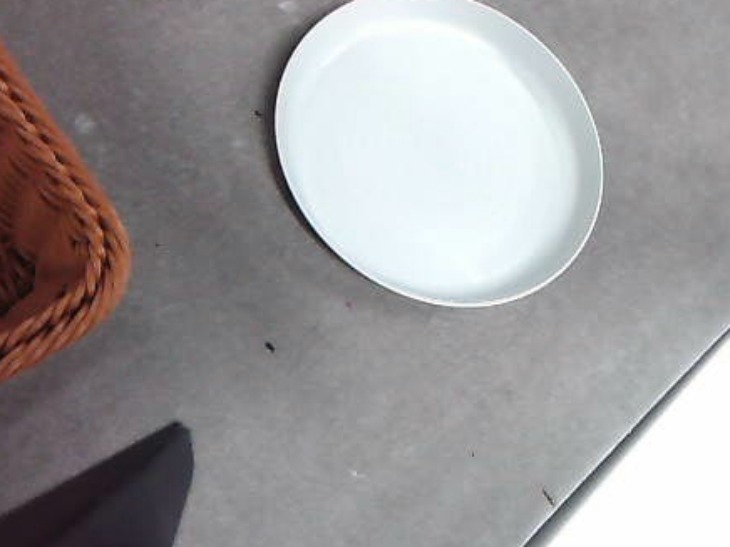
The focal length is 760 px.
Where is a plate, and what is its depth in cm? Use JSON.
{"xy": [439, 143], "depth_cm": 42.7}
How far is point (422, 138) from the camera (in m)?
0.42
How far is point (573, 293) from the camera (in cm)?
43.3
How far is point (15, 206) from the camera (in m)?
0.31
